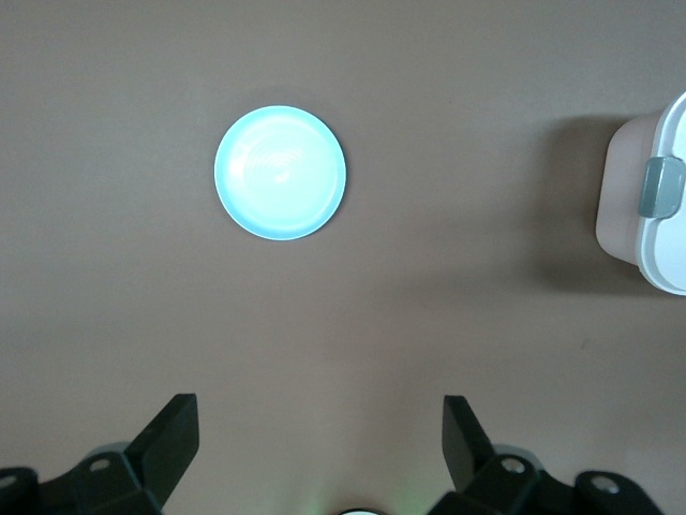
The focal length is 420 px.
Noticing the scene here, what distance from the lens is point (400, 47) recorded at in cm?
56.6

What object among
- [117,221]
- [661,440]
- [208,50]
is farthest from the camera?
[661,440]

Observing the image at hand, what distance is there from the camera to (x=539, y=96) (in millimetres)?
575

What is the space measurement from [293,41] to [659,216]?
0.50m

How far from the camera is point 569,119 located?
581mm

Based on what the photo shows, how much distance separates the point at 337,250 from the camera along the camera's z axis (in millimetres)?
620

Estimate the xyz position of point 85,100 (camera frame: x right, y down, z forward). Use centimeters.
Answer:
(-37.0, -22.9, 58.3)

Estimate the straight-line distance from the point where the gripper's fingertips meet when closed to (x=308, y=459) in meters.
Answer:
0.59

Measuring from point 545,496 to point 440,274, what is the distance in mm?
535

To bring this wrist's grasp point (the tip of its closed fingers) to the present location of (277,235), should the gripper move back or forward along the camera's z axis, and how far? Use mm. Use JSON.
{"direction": "forward", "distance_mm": 439}

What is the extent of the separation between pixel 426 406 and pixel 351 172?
0.39 metres

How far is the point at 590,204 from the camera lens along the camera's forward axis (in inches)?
23.71

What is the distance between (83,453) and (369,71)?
760 millimetres

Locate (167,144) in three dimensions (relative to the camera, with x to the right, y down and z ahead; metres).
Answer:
(-0.256, -0.169, 0.593)

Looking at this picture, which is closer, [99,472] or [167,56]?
[99,472]

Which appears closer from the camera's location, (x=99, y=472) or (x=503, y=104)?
(x=99, y=472)

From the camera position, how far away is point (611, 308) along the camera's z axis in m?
0.63

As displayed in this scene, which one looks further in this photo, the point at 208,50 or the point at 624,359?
the point at 624,359

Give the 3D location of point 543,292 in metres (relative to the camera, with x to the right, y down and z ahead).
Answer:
(0.300, 0.046, 0.628)

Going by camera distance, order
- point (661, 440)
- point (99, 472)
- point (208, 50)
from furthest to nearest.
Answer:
point (661, 440) > point (208, 50) > point (99, 472)

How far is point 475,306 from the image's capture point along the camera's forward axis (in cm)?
63.3

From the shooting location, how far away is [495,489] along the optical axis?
9.5 centimetres

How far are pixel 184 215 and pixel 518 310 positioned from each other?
20.56 inches

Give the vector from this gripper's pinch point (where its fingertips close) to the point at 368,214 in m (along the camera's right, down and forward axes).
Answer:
(0.042, -0.133, 0.445)

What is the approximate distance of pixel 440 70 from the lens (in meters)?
0.57

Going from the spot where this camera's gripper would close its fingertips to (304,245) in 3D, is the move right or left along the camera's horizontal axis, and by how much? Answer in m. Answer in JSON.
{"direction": "left", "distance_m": 0.051}

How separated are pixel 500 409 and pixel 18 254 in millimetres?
787
